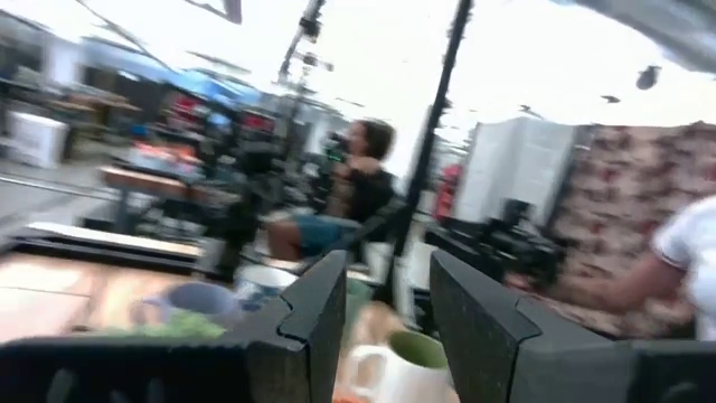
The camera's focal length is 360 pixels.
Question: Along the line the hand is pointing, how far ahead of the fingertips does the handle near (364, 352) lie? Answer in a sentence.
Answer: The axial distance from the jaws to the handle near (364, 352) is 268 millimetres.

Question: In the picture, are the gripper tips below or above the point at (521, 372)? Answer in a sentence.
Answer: The gripper tips appear above the point at (521, 372) in the picture.

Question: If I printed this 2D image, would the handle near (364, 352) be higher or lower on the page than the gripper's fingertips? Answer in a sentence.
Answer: In the 2D image, the handle near (364, 352) appears lower than the gripper's fingertips.

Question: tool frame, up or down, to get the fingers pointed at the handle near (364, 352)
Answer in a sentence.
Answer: For pointing at the handle near (364, 352), the required vertical shift in the gripper's frame is down.

